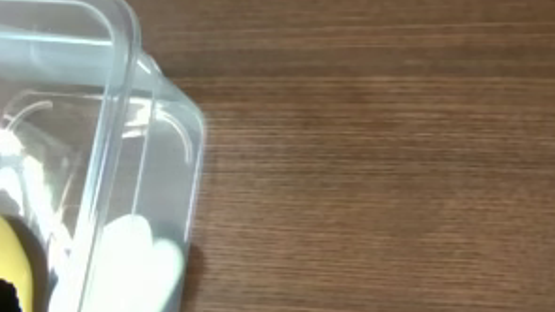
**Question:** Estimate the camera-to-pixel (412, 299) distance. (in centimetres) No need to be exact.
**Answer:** 25

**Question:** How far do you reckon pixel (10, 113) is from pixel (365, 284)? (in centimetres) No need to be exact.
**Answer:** 19

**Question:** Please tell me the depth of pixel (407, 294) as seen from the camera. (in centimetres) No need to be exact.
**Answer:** 25

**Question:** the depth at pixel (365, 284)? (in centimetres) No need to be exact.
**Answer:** 25

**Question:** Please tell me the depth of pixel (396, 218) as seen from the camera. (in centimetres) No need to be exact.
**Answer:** 25

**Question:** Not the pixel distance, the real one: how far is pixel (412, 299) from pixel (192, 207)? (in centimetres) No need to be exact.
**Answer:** 10

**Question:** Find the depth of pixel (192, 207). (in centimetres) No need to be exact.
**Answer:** 28

